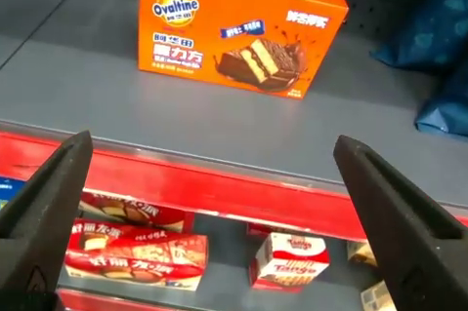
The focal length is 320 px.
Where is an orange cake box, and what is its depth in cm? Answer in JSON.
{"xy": [238, 36], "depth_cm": 29.5}
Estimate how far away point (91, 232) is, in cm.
51.7
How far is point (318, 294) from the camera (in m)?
0.623
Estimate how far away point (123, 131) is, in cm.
27.5
